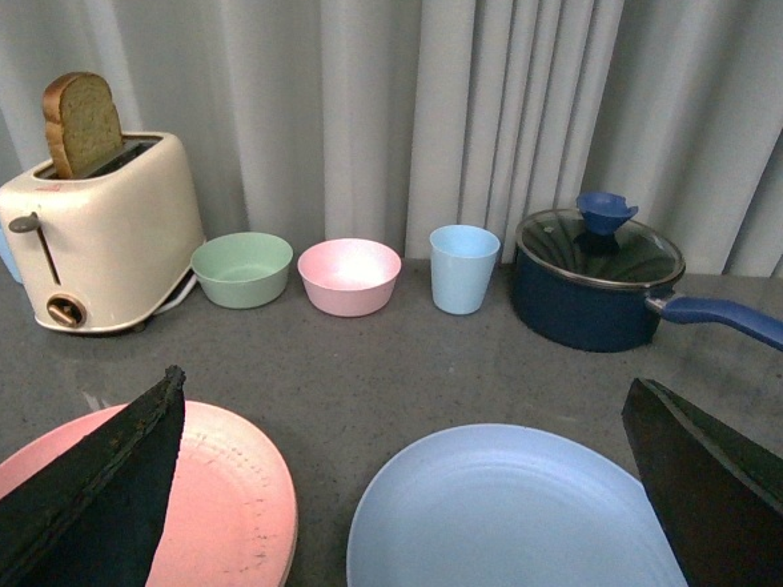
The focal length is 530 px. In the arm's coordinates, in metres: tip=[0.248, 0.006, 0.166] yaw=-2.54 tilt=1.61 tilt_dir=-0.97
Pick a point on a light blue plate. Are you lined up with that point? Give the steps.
Light blue plate: pixel (497, 506)
Going straight down, the gripper lands: below the image
Gap right in the image ≈ 0.085 m
Gap up in the image ≈ 0.182 m
Image right, in the arm's axes = (cos(yaw), sin(yaw)) = (cos(-2.54), sin(-2.54)) = (-0.824, -0.566)
Image up, in the arm's axes = (-sin(yaw), cos(yaw)) = (0.566, -0.824)
Move = gap right × image right + gap up × image up = 0.085 × (-0.824, -0.566) + 0.182 × (0.566, -0.824) = (0.033, -0.198) m
Target = tip + move = (0.248, 0.006) + (0.033, -0.198) = (0.281, -0.192) m
Length of the move = √(0.033² + (-0.198)²) = 0.201 m
Lined up (within 0.02 m)? 0.201 ≥ 0.02, so no
